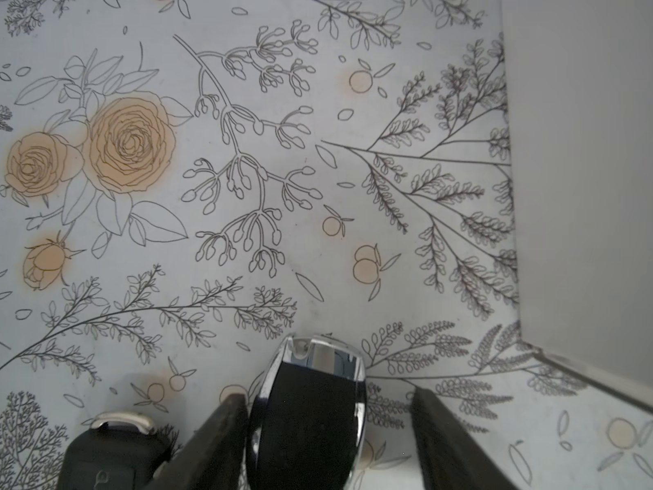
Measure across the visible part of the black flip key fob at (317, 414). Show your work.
Physical size ≈ 3.5 cm
Edges: (251, 411), (365, 417)
Apparent size = √((365 − 251)² + (417 − 411)²) = 114 px
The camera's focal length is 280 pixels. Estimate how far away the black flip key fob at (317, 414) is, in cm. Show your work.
Depth = focal length × physical size ÷ apparent size = 280 × 3.5 ÷ 114 = 8.6 cm
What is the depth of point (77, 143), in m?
0.12
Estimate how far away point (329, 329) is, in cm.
10.1
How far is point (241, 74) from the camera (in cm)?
11.3
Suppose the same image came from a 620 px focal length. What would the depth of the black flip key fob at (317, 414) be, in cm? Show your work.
Depth = focal length × physical size ÷ apparent size = 620 × 3.5 ÷ 114 = 19.0 cm
